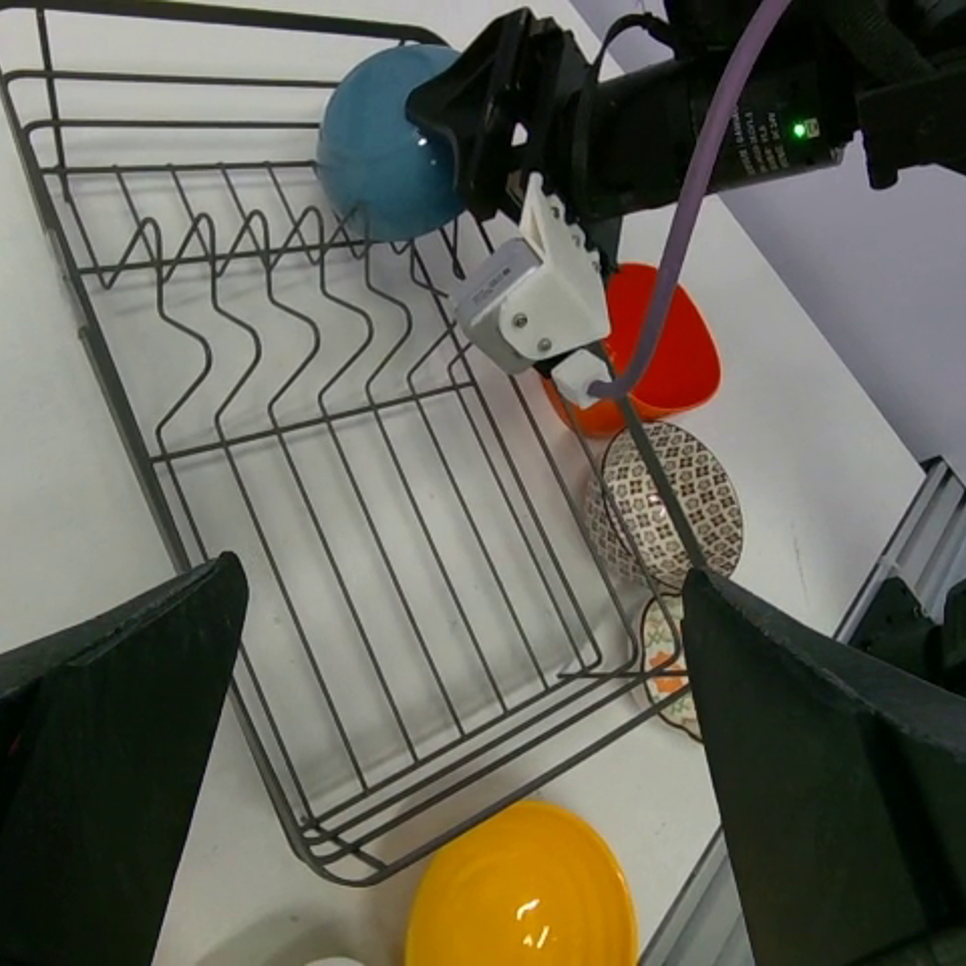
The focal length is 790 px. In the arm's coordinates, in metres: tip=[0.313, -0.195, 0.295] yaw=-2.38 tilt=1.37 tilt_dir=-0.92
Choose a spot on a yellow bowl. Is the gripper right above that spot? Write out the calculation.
Yellow bowl: pixel (528, 886)
Where the gripper would land: (200, 752)
Error right in the picture: about 0.169 m
Error up in the picture: about -0.055 m
Picture right, in the arm's axes = (cos(yaw), sin(yaw)) = (cos(-2.38), sin(-2.38)) = (-0.724, -0.690)
Picture up, in the arm's axes = (-sin(yaw), cos(yaw)) = (0.690, -0.724)
Move = error right * picture right + error up * picture up = 0.169 * (-0.724, -0.690) + (-0.055) * (0.690, -0.724) = (-0.160, -0.077) m
Target = tip + move = (0.313, -0.195) + (-0.160, -0.077) = (0.153, -0.272) m
Distance to move = sqrt((-0.160)^2 + (-0.077)^2) = 0.178 m
Lined up (within 0.02 m)? 0.178 >= 0.02, so no
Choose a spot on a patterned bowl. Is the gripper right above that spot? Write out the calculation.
Patterned bowl: pixel (699, 477)
Where the gripper would land: (200, 752)
Error right in the picture: about 0.289 m
Error up in the picture: about 0.197 m
Picture right, in the arm's axes = (cos(yaw), sin(yaw)) = (cos(-2.38), sin(-2.38)) = (-0.724, -0.690)
Picture up, in the arm's axes = (-sin(yaw), cos(yaw)) = (0.690, -0.724)
Move = error right * picture right + error up * picture up = 0.289 * (-0.724, -0.690) + 0.197 * (0.690, -0.724) = (-0.073, -0.342) m
Target = tip + move = (0.313, -0.195) + (-0.073, -0.342) = (0.240, -0.537) m
Distance to move = sqrt((-0.073)^2 + (-0.342)^2) = 0.350 m
Lined up (within 0.02 m)? 0.350 >= 0.02, so no
